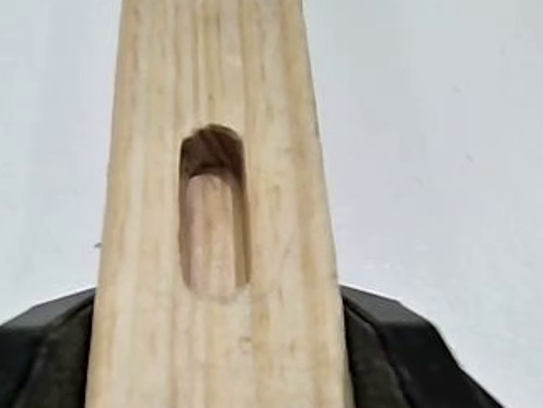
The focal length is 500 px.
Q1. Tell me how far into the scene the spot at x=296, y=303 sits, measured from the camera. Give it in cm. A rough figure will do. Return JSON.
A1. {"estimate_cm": 8}

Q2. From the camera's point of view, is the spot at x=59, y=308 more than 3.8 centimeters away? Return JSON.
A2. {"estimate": true}

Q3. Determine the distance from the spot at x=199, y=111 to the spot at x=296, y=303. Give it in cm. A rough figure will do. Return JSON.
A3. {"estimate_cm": 4}

